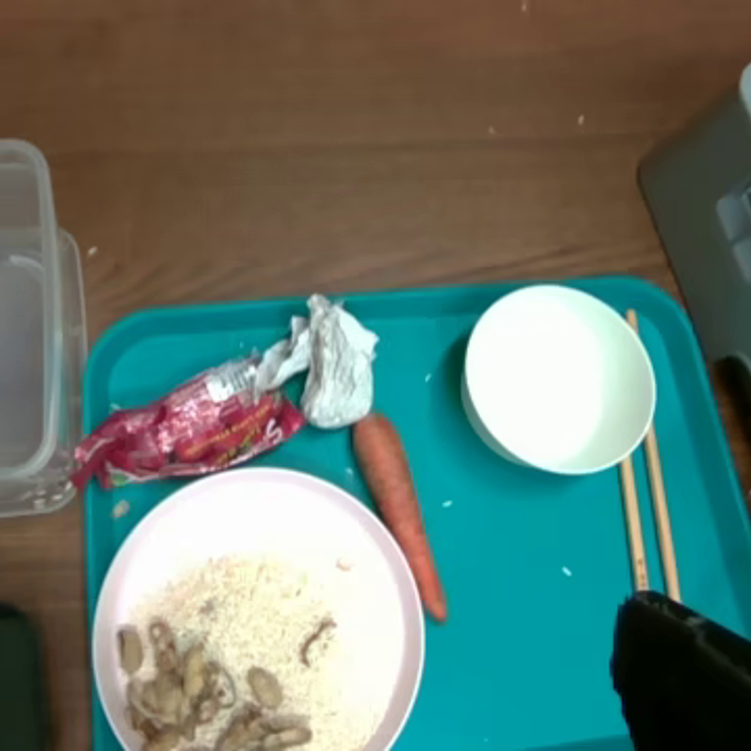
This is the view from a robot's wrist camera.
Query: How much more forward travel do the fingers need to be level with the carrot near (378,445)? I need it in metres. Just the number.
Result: 0.281
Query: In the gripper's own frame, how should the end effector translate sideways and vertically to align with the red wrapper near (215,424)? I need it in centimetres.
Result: left by 4.8, down by 13.6
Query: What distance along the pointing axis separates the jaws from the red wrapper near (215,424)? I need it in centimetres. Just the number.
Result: 28.9
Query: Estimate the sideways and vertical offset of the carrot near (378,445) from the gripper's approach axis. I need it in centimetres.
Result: right by 5.1, down by 14.6
